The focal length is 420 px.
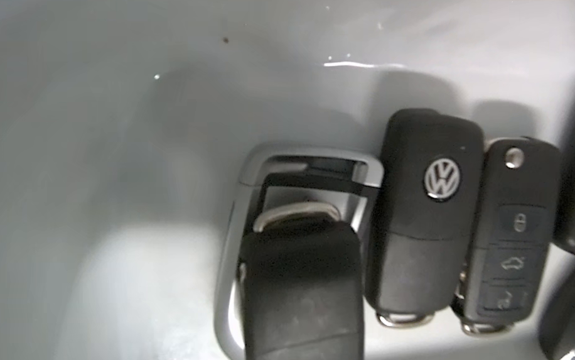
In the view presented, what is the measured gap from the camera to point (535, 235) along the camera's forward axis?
128 millimetres

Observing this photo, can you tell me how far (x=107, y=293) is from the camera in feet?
0.45

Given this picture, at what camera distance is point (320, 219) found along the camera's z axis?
11.4 centimetres

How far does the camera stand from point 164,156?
5.09 inches

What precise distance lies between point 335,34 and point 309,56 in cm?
1.0

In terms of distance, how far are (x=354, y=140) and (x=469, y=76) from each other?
0.146ft

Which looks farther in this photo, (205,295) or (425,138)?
(205,295)

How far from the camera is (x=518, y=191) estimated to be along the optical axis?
0.409 feet

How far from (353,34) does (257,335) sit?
8.1 centimetres

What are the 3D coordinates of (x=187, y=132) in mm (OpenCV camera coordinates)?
(-27, -13, 128)

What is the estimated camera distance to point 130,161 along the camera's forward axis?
0.13 meters

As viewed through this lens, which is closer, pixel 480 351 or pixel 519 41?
pixel 519 41

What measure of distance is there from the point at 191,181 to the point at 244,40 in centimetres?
4.1

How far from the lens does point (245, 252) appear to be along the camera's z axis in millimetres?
115

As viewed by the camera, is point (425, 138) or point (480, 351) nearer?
point (425, 138)

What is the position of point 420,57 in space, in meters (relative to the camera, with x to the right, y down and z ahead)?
(0.043, -0.037, 0.127)

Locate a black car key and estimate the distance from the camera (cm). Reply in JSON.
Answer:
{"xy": [305, 334], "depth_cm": 11.3}

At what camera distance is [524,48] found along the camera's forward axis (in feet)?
0.40
